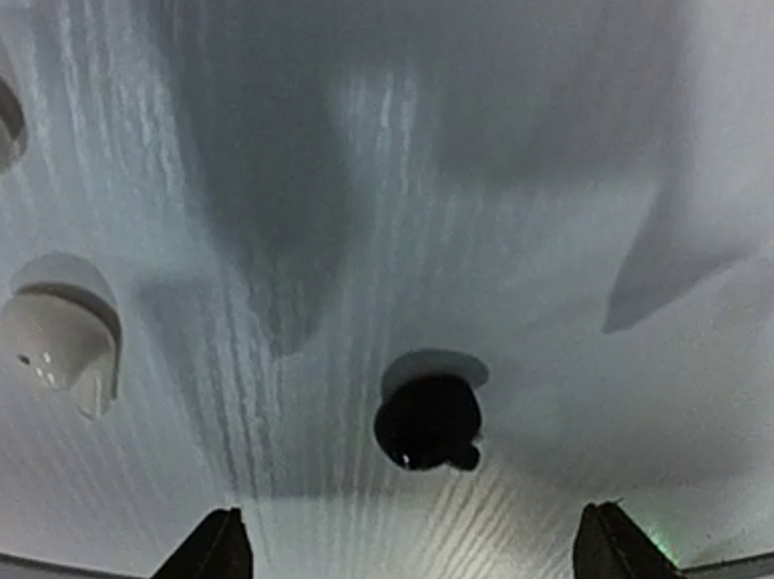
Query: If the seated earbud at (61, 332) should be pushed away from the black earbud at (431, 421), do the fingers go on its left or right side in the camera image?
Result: right
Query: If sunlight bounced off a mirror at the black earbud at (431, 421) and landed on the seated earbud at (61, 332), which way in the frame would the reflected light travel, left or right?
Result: left
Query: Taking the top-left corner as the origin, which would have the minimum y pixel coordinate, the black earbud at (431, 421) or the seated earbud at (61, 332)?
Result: the seated earbud
